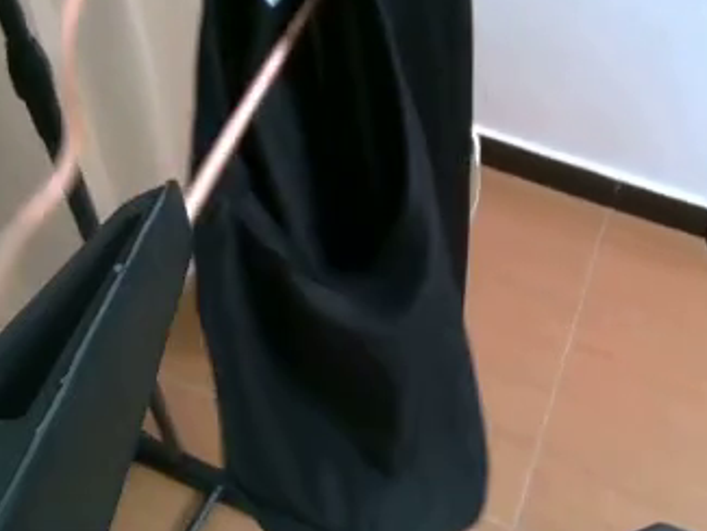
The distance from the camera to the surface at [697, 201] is 149 cm.
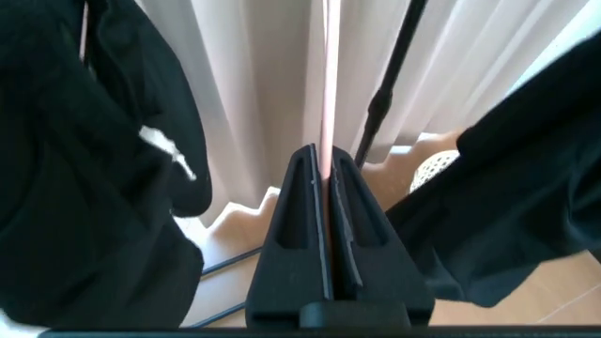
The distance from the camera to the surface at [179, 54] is 55 cm.
